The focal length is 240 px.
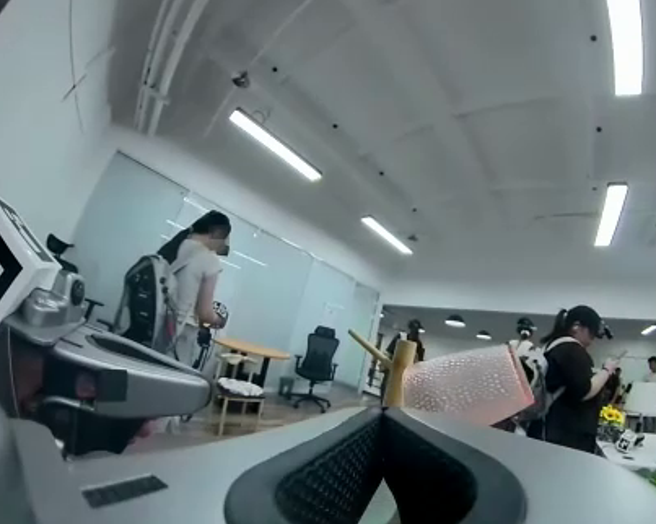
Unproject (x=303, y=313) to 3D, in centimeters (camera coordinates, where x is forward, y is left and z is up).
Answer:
(427.2, 43.6, -87.8)

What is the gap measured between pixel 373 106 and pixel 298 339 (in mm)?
3673

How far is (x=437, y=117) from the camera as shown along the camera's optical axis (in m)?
2.575

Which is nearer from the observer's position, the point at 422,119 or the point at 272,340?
the point at 422,119

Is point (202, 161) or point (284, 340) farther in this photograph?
point (284, 340)

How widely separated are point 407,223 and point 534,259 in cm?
258.6

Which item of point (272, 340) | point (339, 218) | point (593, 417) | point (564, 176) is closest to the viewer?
point (593, 417)

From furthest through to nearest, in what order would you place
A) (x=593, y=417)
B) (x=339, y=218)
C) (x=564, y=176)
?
(x=339, y=218) → (x=564, y=176) → (x=593, y=417)

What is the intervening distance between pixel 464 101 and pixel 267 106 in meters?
2.476

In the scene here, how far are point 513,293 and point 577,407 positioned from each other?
365.3cm

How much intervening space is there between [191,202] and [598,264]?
20.800ft

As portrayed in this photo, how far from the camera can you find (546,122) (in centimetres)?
187.4

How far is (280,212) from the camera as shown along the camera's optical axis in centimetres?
407.5

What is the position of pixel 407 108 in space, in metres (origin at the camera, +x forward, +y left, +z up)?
(2.635, -0.871, 1.881)

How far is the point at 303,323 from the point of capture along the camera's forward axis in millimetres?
4244

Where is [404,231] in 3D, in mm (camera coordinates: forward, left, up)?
(5105, -1615, 669)

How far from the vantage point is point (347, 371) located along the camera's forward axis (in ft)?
15.892

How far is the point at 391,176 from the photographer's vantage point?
3.891 metres

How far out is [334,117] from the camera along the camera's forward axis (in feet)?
10.388

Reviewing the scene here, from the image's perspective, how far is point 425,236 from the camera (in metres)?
5.104

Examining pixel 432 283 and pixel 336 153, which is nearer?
pixel 336 153

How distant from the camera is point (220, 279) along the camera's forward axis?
3.461 metres

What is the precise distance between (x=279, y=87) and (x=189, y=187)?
1.713 meters
